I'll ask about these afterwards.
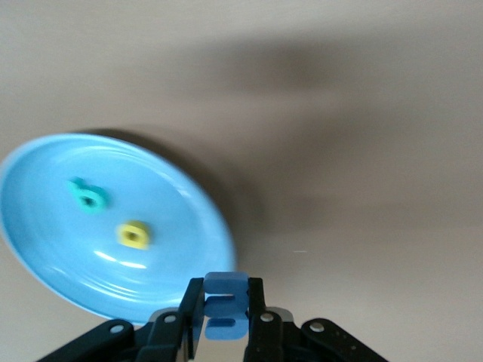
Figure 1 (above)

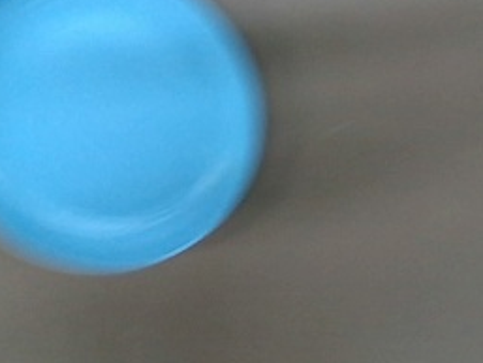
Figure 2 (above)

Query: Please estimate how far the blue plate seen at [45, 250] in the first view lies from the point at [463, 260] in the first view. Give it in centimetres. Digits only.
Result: 36.0
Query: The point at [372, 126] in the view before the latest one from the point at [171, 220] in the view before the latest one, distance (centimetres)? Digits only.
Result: 16.6
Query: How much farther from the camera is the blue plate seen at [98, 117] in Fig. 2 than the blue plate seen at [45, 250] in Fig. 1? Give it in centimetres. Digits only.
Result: 19.8
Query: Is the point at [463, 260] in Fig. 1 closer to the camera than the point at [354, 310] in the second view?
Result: Yes
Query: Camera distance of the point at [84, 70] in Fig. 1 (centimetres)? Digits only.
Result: 19.6
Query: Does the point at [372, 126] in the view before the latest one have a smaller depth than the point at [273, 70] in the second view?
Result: Yes
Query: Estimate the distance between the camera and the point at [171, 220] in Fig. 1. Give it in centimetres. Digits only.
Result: 23.9
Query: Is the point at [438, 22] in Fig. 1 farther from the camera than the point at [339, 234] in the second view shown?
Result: No
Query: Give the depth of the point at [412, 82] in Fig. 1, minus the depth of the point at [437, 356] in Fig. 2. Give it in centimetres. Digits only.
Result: -35.5
